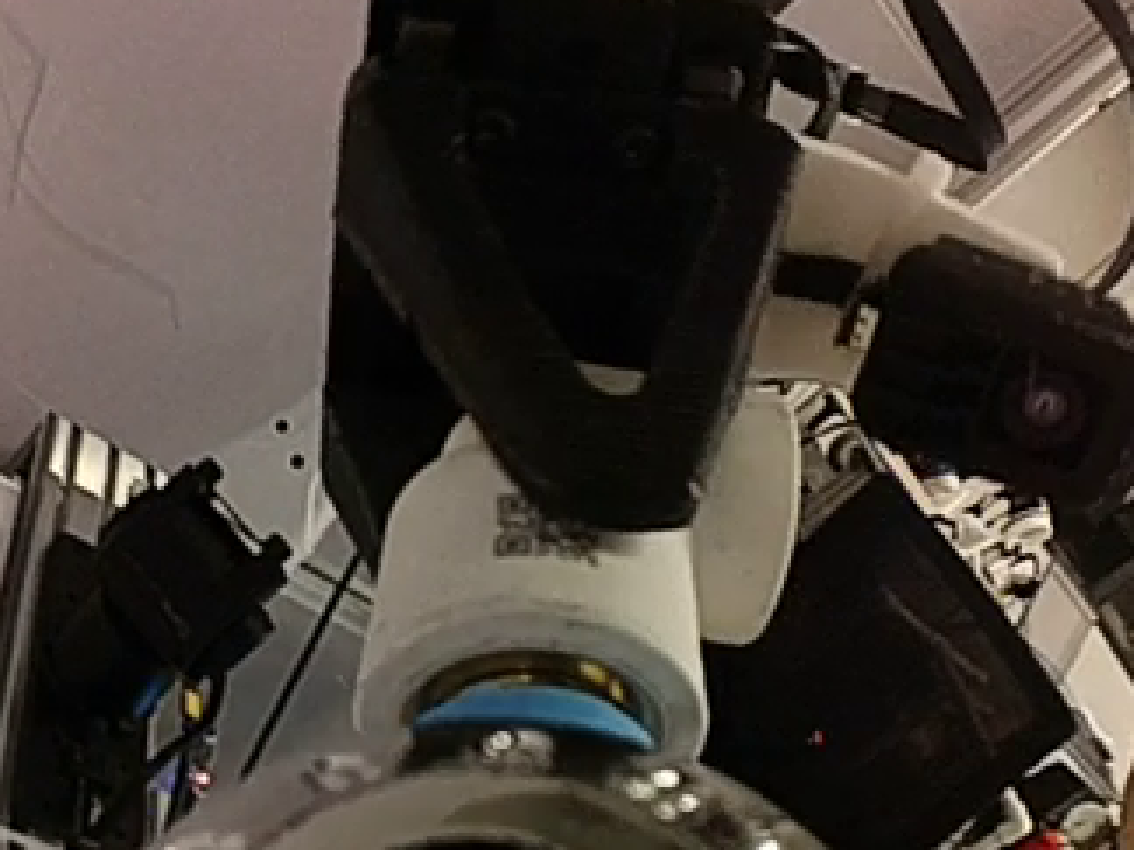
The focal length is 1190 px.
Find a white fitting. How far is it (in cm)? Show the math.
Location: (488, 575)
Opposite edges: (381, 574), (695, 596)
Size in the image = sqrt((695 - 381)**2 + (596 - 574)**2) = 315 px
True size ~ 3.4 cm
Depth = focal length * true size / size in the image = 1190 * 3.4 / 315 = 12.8 cm
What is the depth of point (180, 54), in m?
0.558
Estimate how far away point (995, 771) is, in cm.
163.3
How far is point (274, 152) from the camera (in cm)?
60.8
